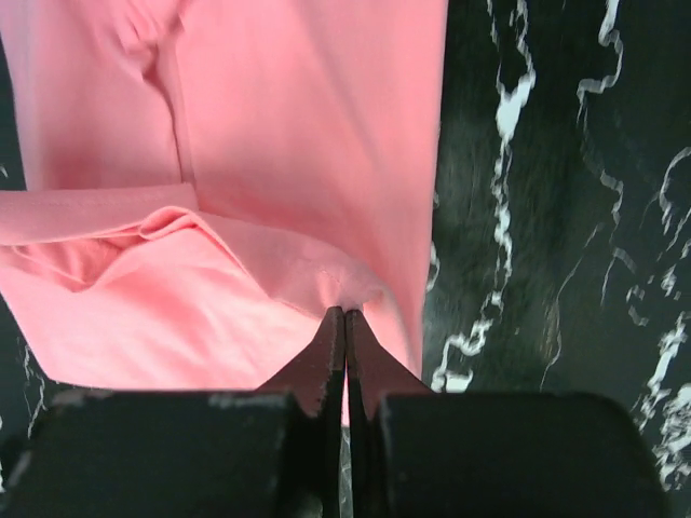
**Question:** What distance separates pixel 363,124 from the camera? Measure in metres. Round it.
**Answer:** 0.20

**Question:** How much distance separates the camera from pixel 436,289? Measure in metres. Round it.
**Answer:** 0.23

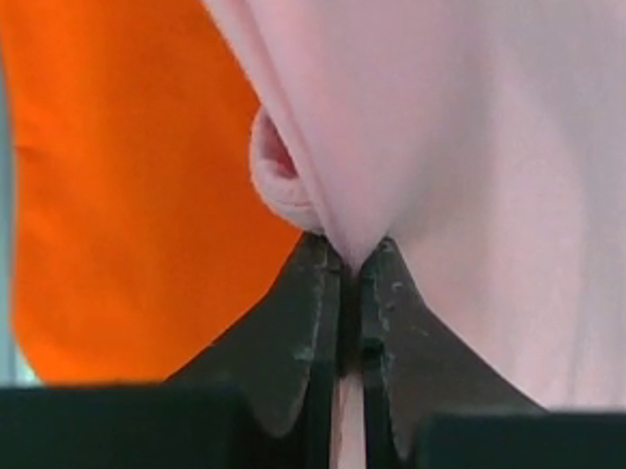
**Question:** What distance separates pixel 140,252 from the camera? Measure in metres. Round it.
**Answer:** 0.31

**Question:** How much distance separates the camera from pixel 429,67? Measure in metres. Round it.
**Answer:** 0.16

